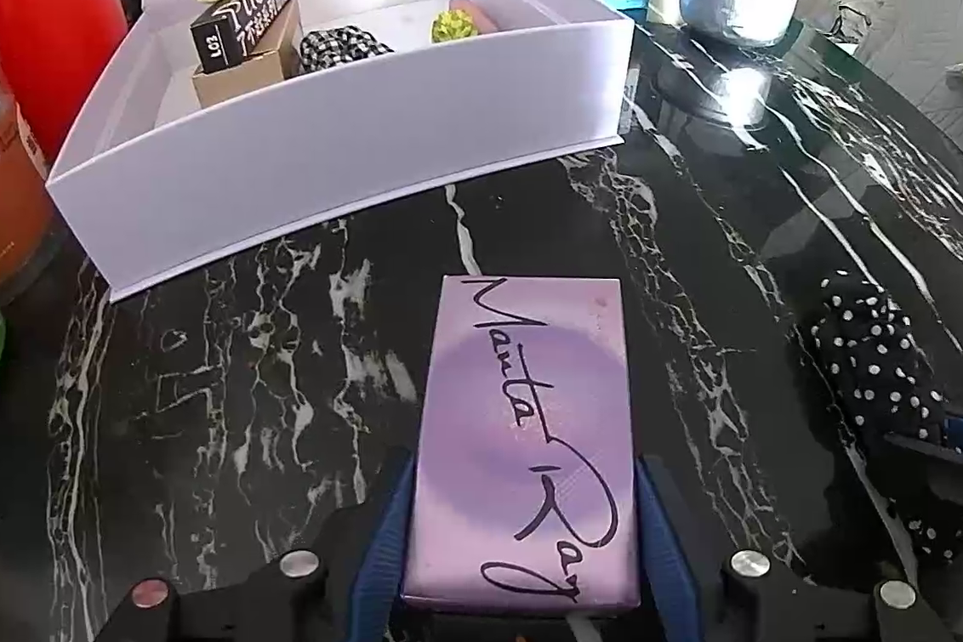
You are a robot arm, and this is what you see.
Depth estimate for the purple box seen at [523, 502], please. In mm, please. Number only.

108

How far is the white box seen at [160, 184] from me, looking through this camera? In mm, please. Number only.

139

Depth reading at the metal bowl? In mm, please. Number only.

260

